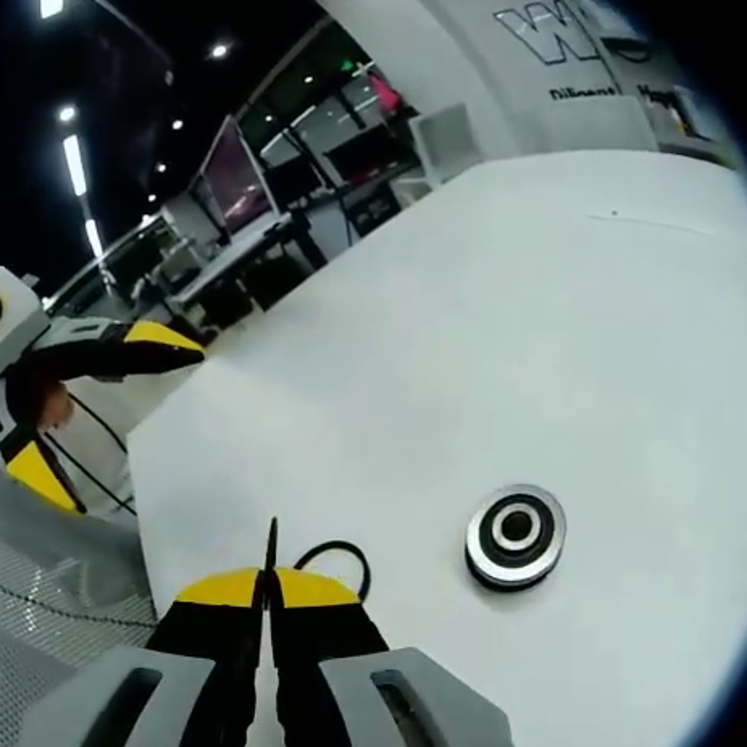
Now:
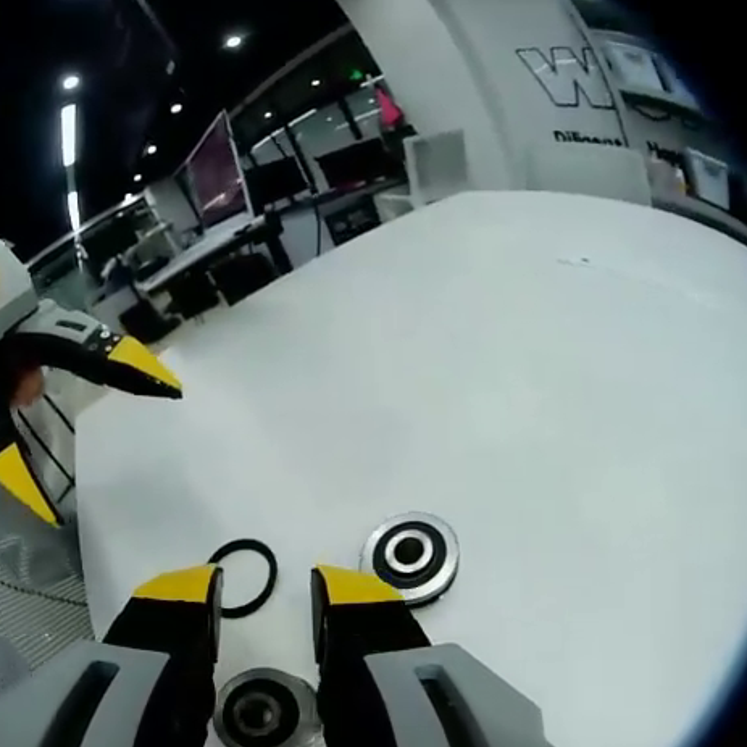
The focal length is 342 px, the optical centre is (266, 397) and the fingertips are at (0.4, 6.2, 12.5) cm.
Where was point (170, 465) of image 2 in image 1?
[231, 472]
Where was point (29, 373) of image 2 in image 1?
[54, 392]
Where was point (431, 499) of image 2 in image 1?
[523, 471]
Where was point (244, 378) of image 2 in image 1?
[295, 375]
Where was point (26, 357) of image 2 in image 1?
[47, 374]
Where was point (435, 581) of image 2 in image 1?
[543, 559]
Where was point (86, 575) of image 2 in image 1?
[154, 595]
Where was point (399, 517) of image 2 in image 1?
[503, 490]
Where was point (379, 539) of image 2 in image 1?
[485, 516]
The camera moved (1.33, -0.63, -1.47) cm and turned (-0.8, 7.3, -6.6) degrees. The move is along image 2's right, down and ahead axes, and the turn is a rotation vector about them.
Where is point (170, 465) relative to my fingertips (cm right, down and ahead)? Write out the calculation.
Match in image 1: (231, 472)
Lens distortion: small
Corrected for the turn = (231, 472) rotated by (0.8, -7.3, 6.6) degrees = (178, 462)
Parallax in x = 178 - 170 = 8 px, too small to triangulate
Estimated depth ≈ 27.3 cm
Right of the camera ≈ -8.1 cm
Down from the camera ≈ 5.6 cm
From the fingertips = (right, down, depth) - fingertips = (-8.1, 5.6, 27.3) - (0.4, 6.2, 12.5) = (-8.5, -0.6, 14.8) cm
Between the fingers? no
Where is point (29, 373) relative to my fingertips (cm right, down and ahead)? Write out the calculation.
Match in image 1: (54, 392)
Lens distortion: too large to triangulate
Estimated depth ≈ 21.3 cm
Right of the camera ≈ -17.9 cm
Down from the camera ≈ -1.9 cm
From the fingertips = (right, down, depth) - fingertips = (-17.9, -1.9, 21.3) - (0.4, 6.2, 12.5) = (-18.3, -8.1, 8.8) cm
Between the fingers? no
